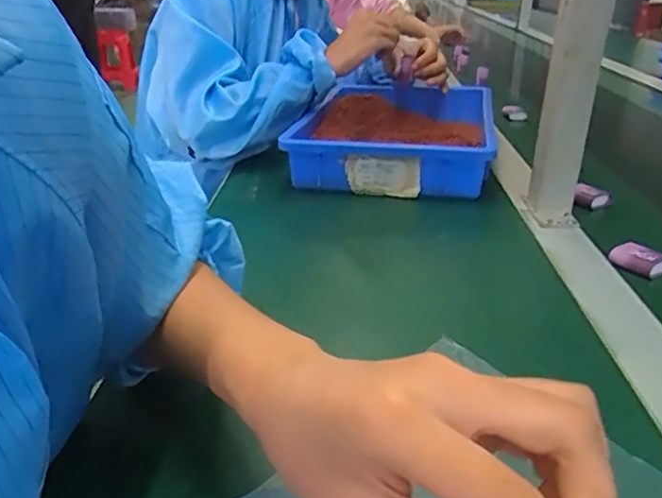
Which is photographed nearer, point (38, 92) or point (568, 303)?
point (38, 92)

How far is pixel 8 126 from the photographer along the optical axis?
18.3 centimetres

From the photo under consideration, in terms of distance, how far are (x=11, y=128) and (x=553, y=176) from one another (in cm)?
68.8

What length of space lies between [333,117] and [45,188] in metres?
0.79

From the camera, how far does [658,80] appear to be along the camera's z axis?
1.43m

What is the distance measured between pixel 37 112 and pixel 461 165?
0.56 metres

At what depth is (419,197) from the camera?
28.06 inches

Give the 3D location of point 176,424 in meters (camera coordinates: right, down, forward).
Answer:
(-0.092, 0.104, 0.352)

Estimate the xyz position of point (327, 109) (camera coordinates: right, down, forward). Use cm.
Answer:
(-0.7, -21.2, 94.4)

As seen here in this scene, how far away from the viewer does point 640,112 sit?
1.29m

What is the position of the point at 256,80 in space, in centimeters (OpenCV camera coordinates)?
(-10.2, -22.8, 84.1)

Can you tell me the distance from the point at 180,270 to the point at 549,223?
44.8cm

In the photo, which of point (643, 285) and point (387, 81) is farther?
point (387, 81)

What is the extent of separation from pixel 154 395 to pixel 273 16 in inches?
27.09

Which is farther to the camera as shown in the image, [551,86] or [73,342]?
[551,86]

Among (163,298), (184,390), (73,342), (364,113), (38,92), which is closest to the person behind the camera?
(38,92)

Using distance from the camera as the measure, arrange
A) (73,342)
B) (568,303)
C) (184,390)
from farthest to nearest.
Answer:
1. (568,303)
2. (184,390)
3. (73,342)

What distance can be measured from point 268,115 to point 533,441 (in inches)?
27.27

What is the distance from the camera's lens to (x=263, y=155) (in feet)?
2.60

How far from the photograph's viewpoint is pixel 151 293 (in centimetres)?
30.3

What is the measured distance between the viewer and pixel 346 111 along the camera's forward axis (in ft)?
3.17

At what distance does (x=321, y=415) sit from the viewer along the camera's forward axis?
205 millimetres

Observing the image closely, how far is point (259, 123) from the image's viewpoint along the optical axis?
32.14 inches
